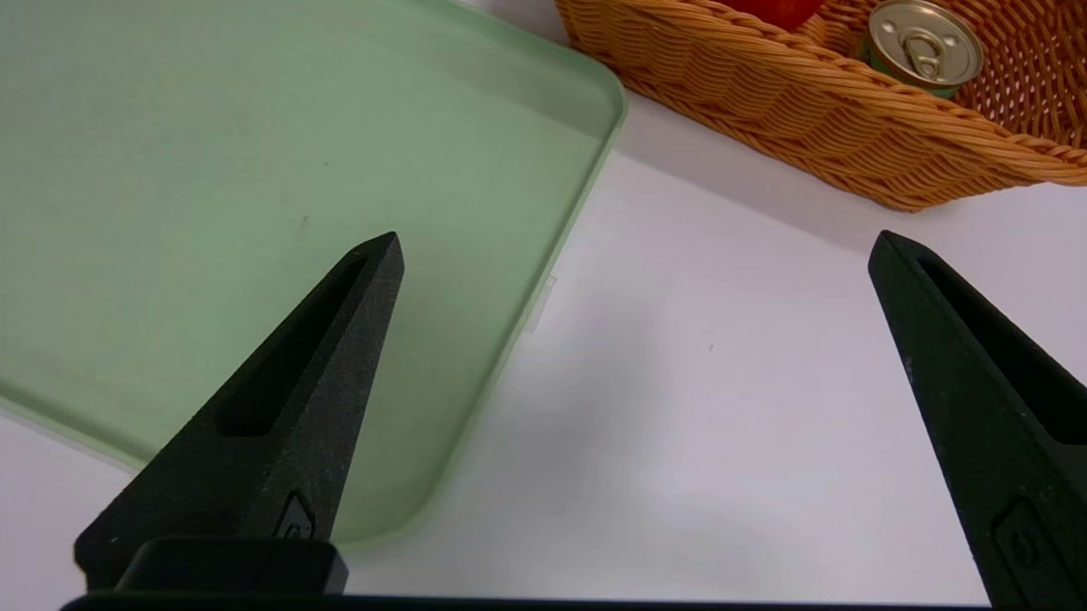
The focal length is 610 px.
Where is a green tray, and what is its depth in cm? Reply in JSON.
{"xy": [253, 106], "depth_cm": 29.5}
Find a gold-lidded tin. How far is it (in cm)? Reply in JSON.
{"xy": [920, 47], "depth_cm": 33.6}
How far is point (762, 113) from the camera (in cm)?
31.6
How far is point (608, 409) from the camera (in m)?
0.258
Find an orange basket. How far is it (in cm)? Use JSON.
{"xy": [912, 148], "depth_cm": 28.4}
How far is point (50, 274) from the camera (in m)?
0.241
